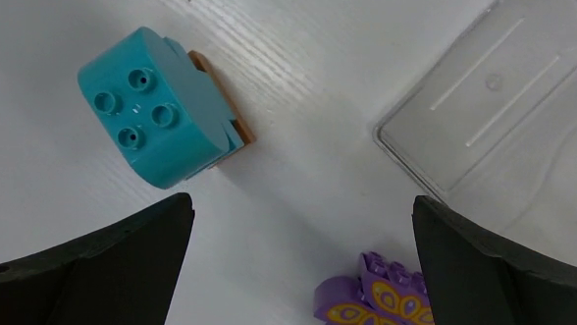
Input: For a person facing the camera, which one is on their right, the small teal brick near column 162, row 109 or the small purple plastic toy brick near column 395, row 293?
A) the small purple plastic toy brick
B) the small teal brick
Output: B)
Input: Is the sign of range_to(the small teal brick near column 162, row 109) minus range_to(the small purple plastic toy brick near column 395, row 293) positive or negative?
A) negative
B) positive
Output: A)
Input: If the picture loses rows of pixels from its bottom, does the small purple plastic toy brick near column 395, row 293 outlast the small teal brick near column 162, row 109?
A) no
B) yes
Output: A)
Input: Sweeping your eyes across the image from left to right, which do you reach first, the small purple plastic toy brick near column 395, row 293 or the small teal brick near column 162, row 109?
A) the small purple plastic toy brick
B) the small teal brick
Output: B)
